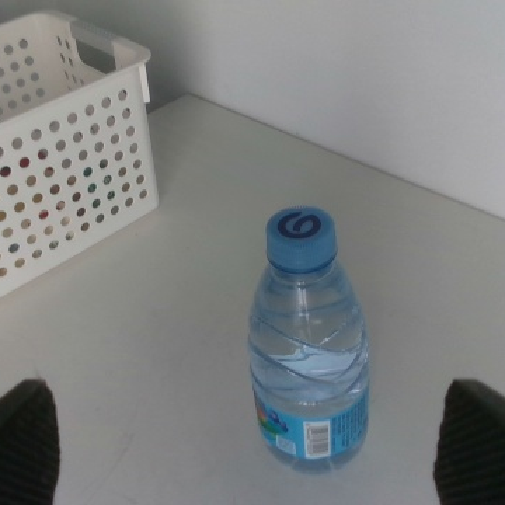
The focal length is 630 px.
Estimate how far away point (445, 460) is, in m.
0.115
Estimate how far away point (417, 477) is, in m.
0.359
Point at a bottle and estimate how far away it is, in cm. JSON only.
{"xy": [306, 321], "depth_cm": 27.9}
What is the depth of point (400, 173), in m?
0.586
